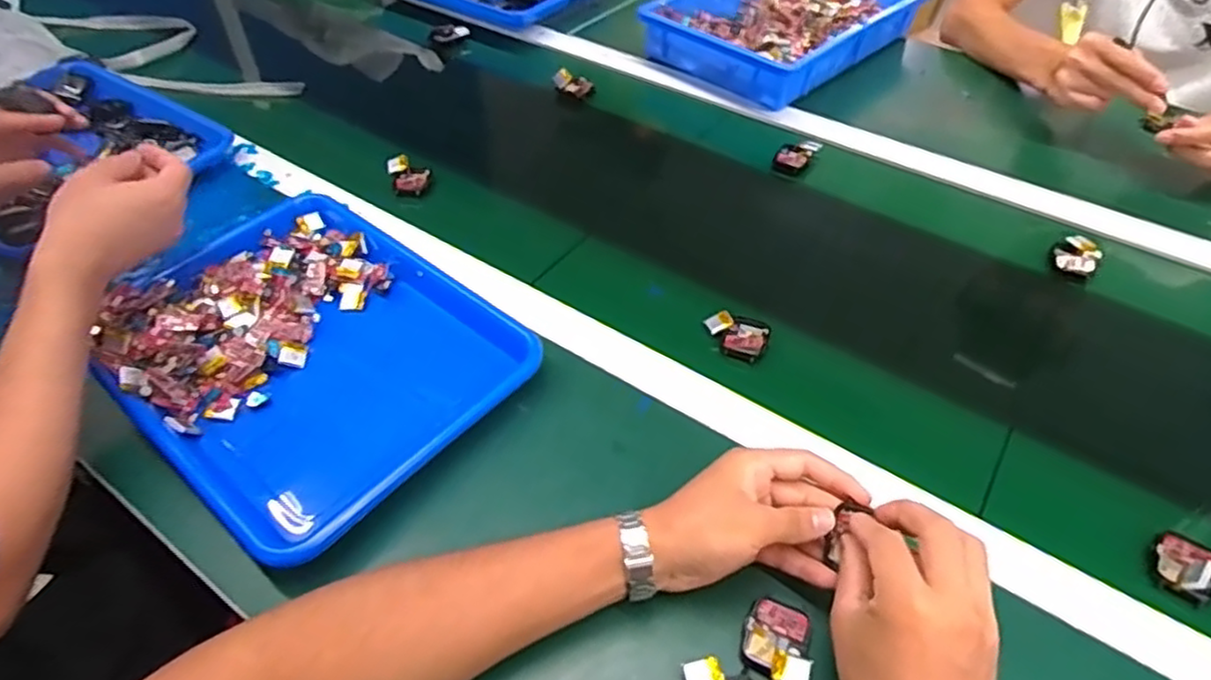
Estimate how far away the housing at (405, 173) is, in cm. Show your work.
Edge pixels: (387, 173), (432, 173)
Physical size ≈ 4.9 cm
Size in pixels = 432 - 387 = 45 px
Focal length ≈ 700 px
Depth = focal length · physical size / size in pixels = 700 · 4.9 / 45 = 76.2 cm
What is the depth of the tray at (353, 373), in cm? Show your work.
Edge pixels: (205, 506), (467, 287)
Physical size ≈ 28.5 cm
Size in pixels = √((467 - 205)² + (506 - 287)²) = 341 px
Depth = focal length · physical size / size in pixels = 700 · 28.5 / 341 = 58.5 cm
